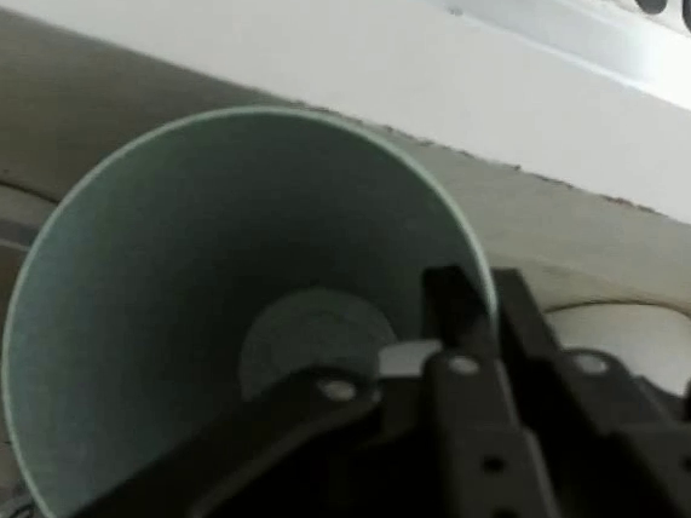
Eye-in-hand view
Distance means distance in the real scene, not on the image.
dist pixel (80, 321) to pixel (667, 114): 16.5 centimetres
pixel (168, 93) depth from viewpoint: 17.6 centimetres
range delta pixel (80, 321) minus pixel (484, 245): -7.3 centimetres
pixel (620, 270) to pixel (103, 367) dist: 15.8 centimetres
